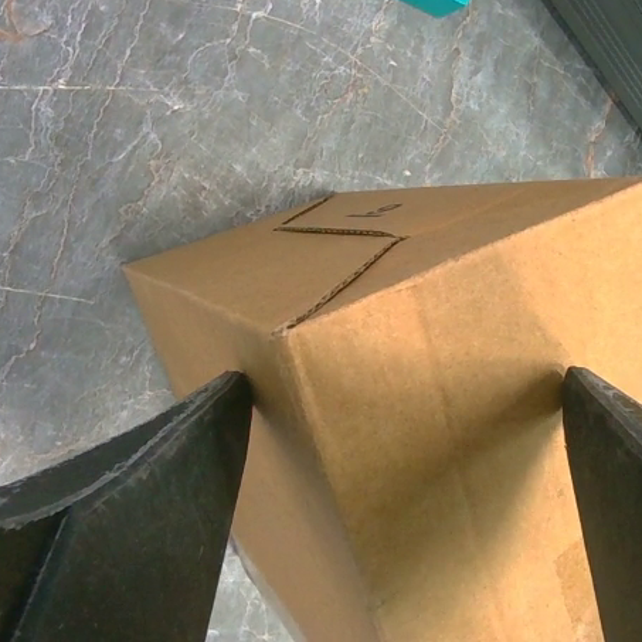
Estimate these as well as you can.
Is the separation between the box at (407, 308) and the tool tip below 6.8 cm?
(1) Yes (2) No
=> 1
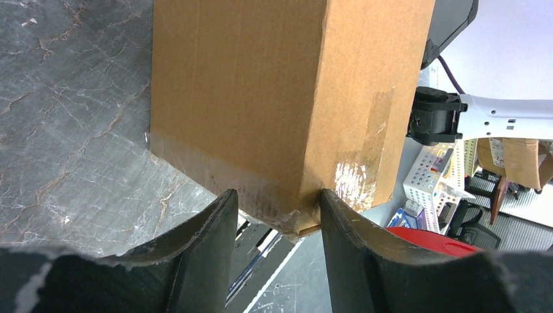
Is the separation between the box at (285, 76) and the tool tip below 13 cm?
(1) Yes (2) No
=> 1
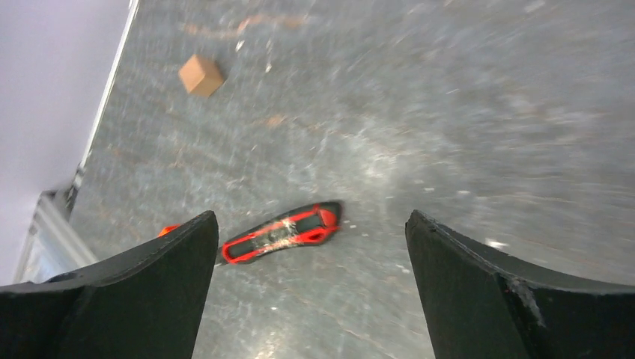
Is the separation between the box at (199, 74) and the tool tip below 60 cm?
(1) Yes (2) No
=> 1
